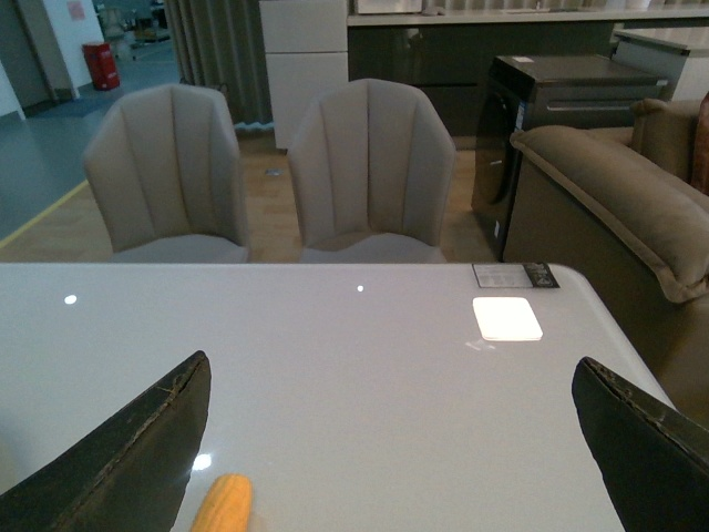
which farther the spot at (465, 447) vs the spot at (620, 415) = spot at (465, 447)
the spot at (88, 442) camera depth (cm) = 7.0
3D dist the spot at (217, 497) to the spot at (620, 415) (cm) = 39.0
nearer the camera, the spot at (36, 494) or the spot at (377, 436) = spot at (36, 494)
